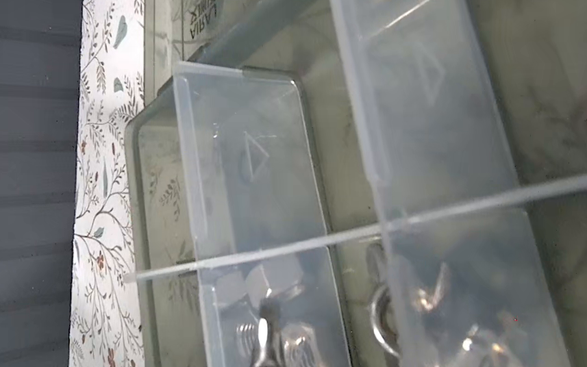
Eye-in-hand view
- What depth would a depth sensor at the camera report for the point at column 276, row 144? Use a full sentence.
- In this image, the depth of the point at column 276, row 144 is roughly 17.0 centimetres.
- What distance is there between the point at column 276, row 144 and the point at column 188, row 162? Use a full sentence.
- Going straight from the point at column 276, row 144 to the point at column 188, row 162 covers 3.8 centimetres.
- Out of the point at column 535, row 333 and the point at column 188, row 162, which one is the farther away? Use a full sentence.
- For the point at column 535, row 333 versus the point at column 188, row 162, the deeper object is the point at column 188, row 162.
